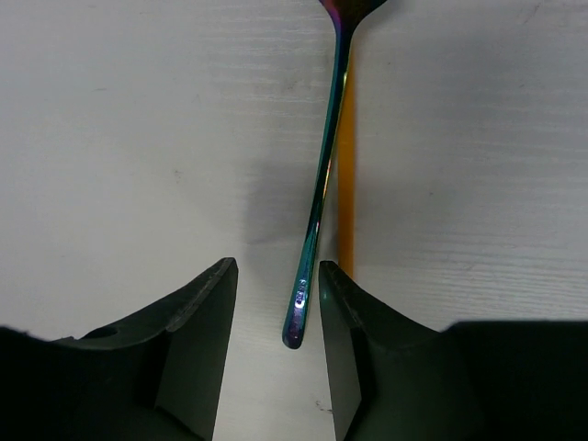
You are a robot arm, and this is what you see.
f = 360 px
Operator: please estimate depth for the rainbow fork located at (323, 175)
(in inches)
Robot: The depth of the rainbow fork located at (323, 175) is 5.2 inches.
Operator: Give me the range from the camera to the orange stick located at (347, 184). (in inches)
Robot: From where the picture was taken, the orange stick located at (347, 184) is about 5.2 inches away.
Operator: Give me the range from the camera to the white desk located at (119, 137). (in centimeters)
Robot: Seen from the camera, the white desk located at (119, 137) lies at a depth of 14.4 centimeters.
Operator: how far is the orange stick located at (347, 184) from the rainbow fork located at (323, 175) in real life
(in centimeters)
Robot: Going straight from the rainbow fork located at (323, 175) to the orange stick located at (347, 184) covers 0.9 centimeters.
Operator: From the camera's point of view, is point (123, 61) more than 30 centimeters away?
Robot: No.
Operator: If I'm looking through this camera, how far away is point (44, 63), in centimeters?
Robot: The distance from the camera to point (44, 63) is 13.4 centimeters.
